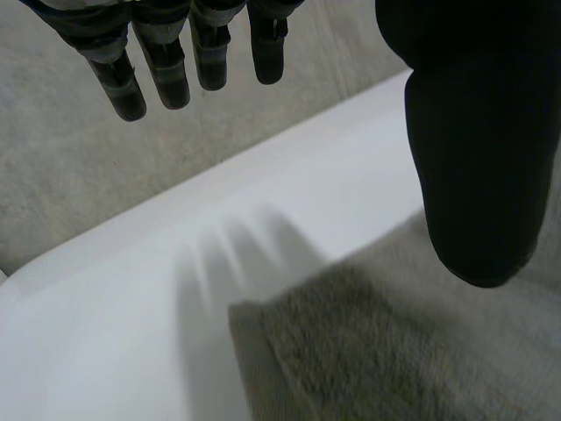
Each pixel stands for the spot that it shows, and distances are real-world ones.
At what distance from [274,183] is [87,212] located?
31.1 centimetres

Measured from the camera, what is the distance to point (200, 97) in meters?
0.505

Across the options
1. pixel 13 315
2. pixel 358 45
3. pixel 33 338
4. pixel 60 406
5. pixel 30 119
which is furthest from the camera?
pixel 358 45

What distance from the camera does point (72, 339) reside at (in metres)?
0.258

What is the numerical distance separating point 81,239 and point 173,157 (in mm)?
176

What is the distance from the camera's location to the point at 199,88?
0.500m

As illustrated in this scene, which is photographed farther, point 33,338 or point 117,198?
point 117,198

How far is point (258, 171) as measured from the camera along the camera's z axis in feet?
1.417

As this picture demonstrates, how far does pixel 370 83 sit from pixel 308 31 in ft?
0.449

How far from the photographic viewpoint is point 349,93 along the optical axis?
576 millimetres

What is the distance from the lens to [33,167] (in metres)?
0.466

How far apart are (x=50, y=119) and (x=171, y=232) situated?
0.254 metres

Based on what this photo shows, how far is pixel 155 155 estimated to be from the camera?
0.511 m

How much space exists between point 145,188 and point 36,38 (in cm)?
22.6

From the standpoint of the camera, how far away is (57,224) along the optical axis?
0.498 m

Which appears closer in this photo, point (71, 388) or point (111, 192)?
point (71, 388)

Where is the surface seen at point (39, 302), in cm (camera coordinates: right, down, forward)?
(-24.6, 9.1, 34.8)

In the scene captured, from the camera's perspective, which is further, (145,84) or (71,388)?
(145,84)

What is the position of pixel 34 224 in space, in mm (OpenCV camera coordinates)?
(-353, 15, 488)

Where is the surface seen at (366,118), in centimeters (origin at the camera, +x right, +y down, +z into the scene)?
(10.9, -12.1, 43.9)

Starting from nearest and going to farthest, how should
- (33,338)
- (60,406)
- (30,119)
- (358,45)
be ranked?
(60,406) < (33,338) < (30,119) < (358,45)

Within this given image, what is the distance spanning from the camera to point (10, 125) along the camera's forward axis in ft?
1.454

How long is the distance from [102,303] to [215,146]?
0.306m
